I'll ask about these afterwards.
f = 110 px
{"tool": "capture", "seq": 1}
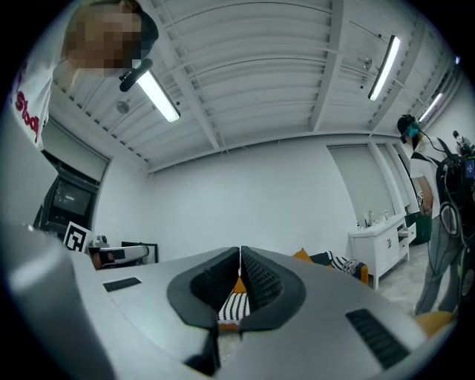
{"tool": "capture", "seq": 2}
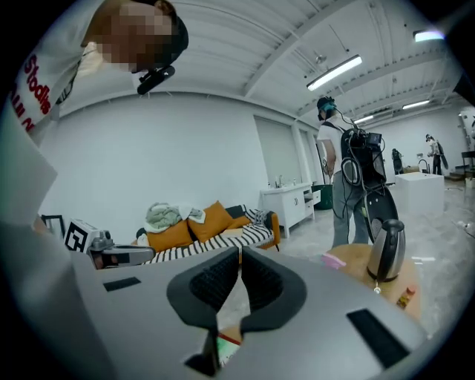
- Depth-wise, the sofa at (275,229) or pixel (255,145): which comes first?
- It's the sofa at (275,229).
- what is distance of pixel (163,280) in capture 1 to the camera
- About 0.05 metres from the camera.
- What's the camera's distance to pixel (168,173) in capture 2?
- 1.44 metres.
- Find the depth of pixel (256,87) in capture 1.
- It's roughly 1.32 metres from the lens.
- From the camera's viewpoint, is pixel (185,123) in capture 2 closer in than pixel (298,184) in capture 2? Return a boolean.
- true
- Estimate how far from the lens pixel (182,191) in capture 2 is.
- It's 1.51 metres away.
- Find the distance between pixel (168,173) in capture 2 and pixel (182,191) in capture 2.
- About 0.34 metres, straight-line.
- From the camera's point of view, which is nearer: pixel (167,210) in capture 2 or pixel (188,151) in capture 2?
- Pixel (167,210) in capture 2 is in front.
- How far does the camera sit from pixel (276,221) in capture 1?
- Depth: 1.68 metres.
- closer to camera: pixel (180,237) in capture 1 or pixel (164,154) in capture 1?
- Pixel (180,237) in capture 1 is closer.
